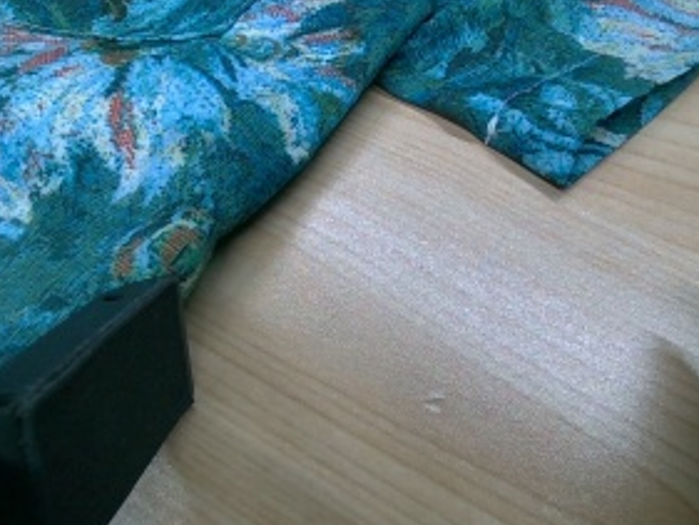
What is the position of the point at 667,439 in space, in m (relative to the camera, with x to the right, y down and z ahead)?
(0.054, 0.030, 0.087)

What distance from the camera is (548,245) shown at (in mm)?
106

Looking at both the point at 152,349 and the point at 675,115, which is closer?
the point at 152,349

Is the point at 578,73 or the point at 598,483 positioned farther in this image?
the point at 578,73

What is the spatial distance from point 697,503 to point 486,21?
112 mm

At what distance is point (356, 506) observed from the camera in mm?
87

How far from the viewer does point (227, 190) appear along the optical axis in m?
0.10

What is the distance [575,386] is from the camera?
0.09 metres

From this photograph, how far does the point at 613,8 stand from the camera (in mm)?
132

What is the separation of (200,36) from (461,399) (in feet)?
0.33

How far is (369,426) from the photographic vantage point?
0.305 ft

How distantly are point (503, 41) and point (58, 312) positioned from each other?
113 millimetres

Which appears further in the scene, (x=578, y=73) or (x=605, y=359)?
(x=578, y=73)

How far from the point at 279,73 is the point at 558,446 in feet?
0.30

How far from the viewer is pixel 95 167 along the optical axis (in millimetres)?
110

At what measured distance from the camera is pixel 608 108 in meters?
0.11

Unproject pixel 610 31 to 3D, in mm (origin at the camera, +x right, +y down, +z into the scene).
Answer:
(65, -58, 129)

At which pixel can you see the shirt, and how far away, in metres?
(60, 148), 0.112 metres
